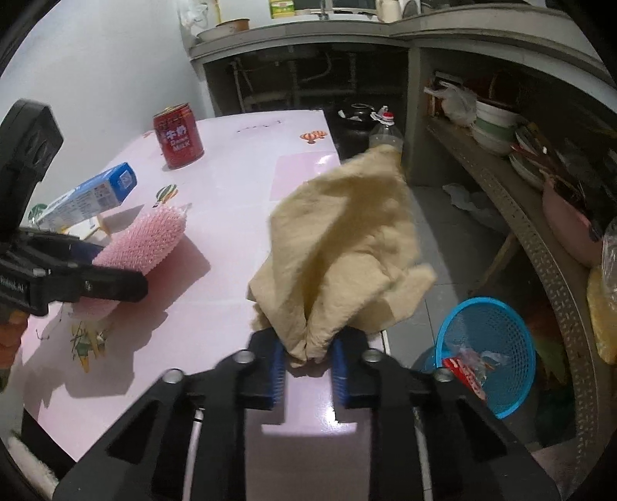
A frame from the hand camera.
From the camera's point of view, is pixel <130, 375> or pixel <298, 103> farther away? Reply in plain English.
Of the two, pixel <298, 103> and pixel <130, 375>, the farther is pixel <298, 103>.
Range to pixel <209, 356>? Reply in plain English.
In this image, the depth of pixel <209, 356> is roughly 116 millimeters.
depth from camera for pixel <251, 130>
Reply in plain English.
The depth of pixel <251, 130> is 368 millimeters.
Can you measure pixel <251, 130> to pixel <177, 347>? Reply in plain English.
A string stretched from pixel <251, 130> to pixel <177, 347> would measure 370 millimeters.
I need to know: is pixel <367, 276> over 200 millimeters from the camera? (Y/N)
N.
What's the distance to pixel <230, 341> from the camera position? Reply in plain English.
Pixel <230, 341> sits 123 millimeters from the camera.
